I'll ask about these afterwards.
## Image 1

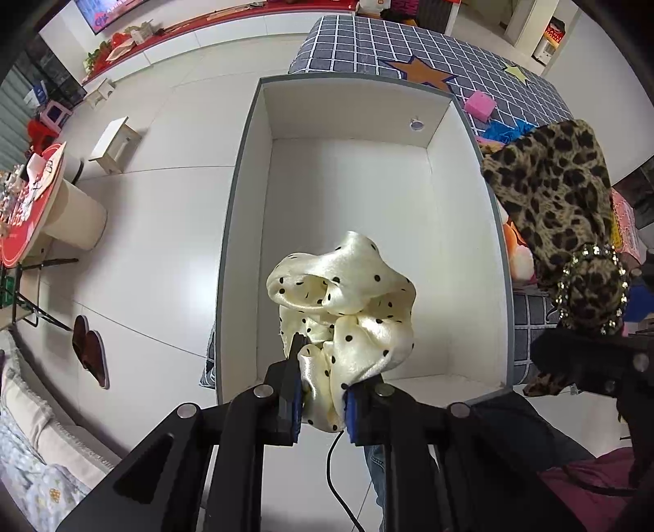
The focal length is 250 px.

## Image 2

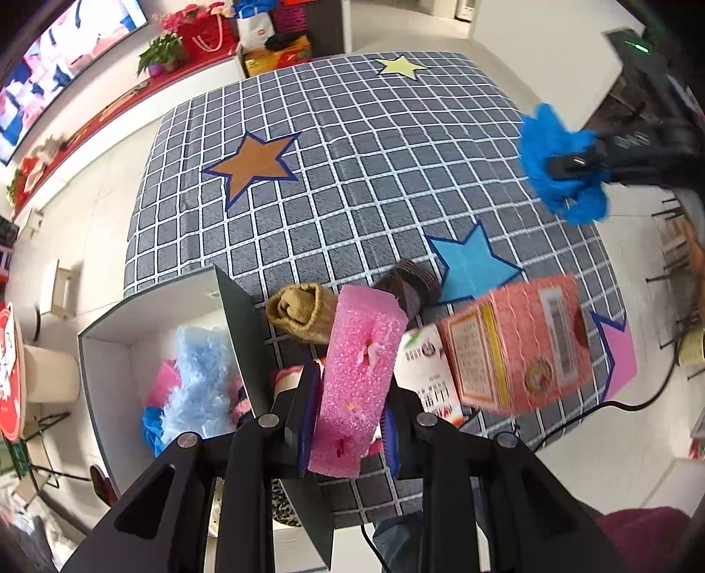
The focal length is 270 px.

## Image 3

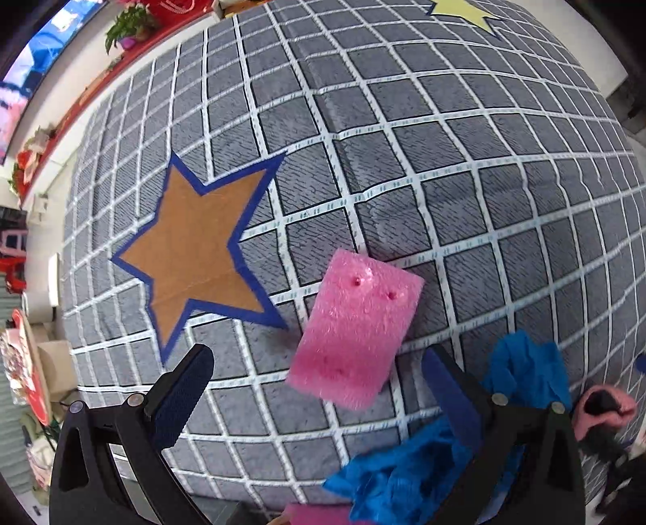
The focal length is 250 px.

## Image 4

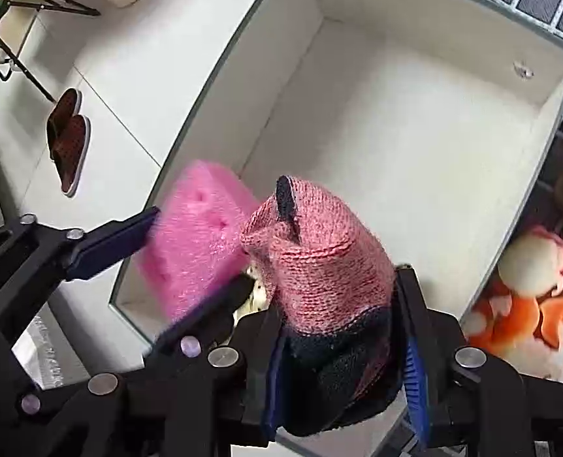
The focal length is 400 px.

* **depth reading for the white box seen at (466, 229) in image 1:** 20.4 cm
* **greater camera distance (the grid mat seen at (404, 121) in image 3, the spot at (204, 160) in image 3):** the spot at (204, 160) in image 3
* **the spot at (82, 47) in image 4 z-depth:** 130.4 cm
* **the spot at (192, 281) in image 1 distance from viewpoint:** 81.9 cm
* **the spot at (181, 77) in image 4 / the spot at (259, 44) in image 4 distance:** 91.5 cm
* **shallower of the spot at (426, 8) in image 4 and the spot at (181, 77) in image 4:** the spot at (426, 8) in image 4
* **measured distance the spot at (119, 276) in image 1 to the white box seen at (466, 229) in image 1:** 119.6 cm
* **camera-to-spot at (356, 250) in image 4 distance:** 9.5 cm
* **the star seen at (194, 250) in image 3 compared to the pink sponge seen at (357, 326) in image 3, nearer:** the pink sponge
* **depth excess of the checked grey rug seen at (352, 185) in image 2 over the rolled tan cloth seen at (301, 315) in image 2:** 10.5 cm
